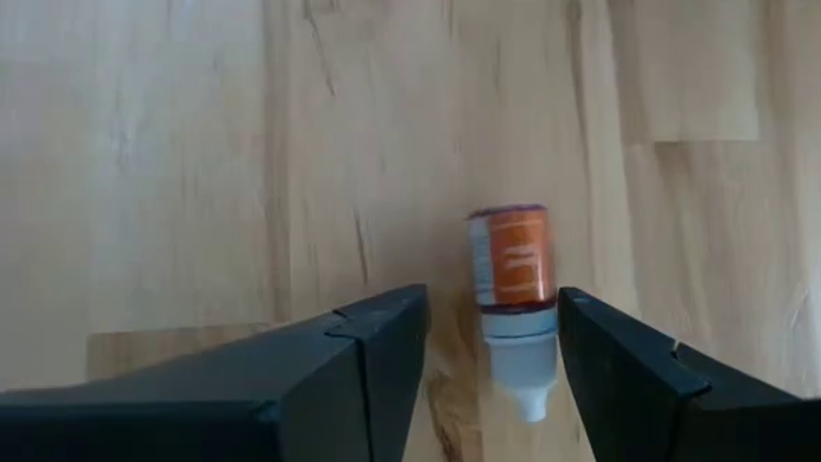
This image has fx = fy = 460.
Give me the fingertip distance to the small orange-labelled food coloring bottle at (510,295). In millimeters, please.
7mm
